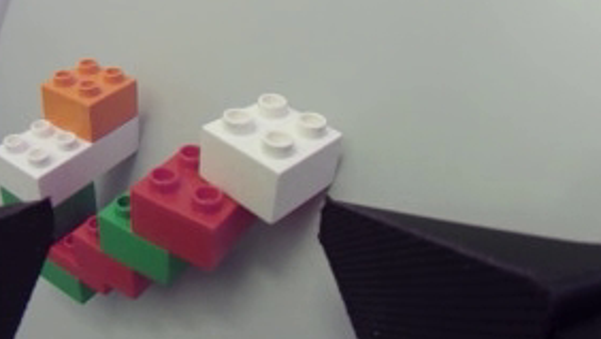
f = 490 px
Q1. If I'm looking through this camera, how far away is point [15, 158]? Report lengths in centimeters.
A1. It's 17.2 cm away.

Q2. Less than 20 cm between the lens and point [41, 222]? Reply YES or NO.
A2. YES

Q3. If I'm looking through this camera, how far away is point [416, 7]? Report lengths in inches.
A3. Somewhere near 5.8 in.

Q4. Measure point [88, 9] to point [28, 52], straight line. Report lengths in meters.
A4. My estimate is 0.091 m.

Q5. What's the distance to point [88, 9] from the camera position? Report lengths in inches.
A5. Close to 10.6 in.

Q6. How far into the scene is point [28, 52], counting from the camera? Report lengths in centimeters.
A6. 31.9 cm or so.

